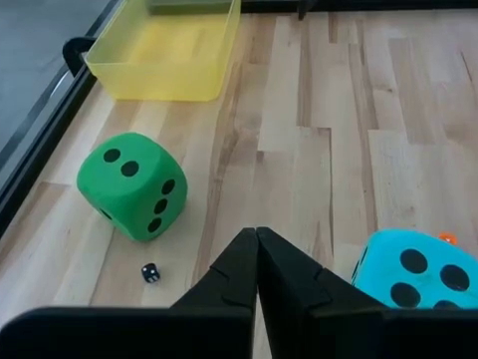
> With 10 cm more along my pointing direction, would I still be short of the die at (x=415, y=272)? (Y/N)
N
> Relative to my fingertips, how far to the side is the die at (x=415, y=272)? Report lengths in cm.
11.5 cm right
> How far apart are the fingertips and the green dice? Report lengths in cm.
20.2 cm
